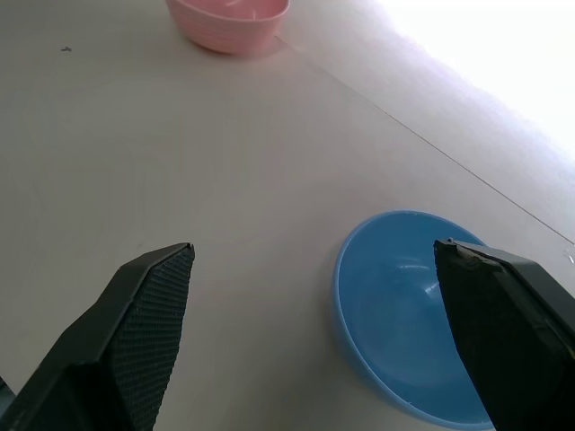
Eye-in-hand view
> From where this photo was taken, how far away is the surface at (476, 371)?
Approx. 7.8 centimetres
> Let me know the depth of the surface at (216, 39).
Approx. 35.7 centimetres
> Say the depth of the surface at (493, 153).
Approx. 40.1 centimetres
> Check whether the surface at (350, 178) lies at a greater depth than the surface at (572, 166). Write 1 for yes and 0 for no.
0
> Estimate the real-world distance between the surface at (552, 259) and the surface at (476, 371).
Approx. 32.5 centimetres
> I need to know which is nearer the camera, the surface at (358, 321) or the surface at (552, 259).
The surface at (358, 321)
